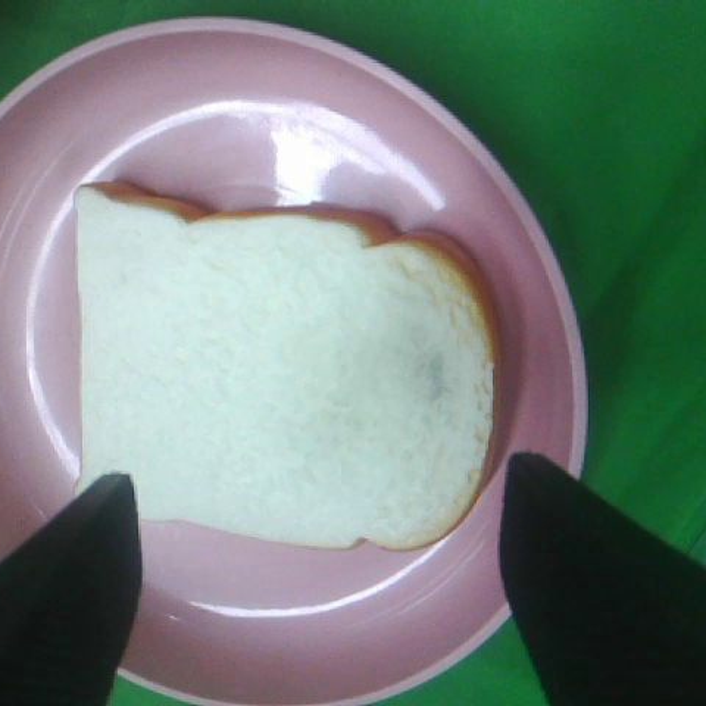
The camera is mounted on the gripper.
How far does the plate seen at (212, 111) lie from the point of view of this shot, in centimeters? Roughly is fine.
Approx. 22 centimeters
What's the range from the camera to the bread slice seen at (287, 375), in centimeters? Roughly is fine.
Approx. 22 centimeters
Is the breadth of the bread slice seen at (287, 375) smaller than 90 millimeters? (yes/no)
No
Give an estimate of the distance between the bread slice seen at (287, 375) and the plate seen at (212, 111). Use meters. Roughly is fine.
Approx. 0.08 meters
